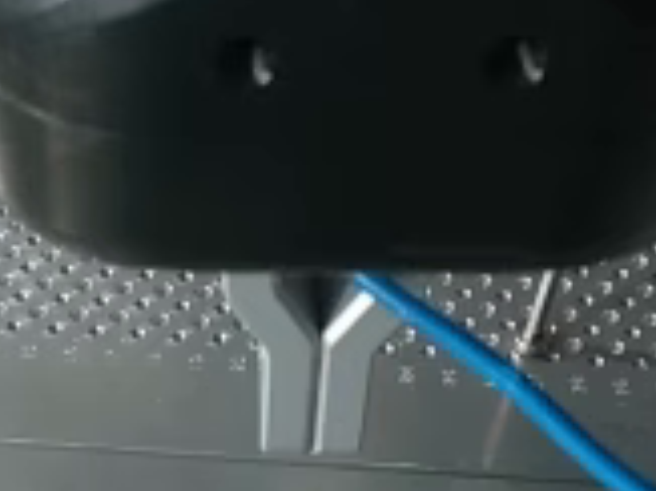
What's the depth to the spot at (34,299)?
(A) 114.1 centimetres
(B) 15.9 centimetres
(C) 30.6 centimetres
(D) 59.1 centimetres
D
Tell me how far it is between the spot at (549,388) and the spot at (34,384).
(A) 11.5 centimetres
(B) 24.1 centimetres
B
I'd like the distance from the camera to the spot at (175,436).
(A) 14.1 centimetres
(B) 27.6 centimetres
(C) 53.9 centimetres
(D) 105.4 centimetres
C
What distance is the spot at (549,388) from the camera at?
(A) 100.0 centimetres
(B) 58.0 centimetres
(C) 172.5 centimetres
B
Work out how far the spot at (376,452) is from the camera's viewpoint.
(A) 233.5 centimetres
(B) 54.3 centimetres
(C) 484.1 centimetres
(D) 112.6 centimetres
B
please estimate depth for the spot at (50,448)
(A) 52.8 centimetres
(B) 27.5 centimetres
A
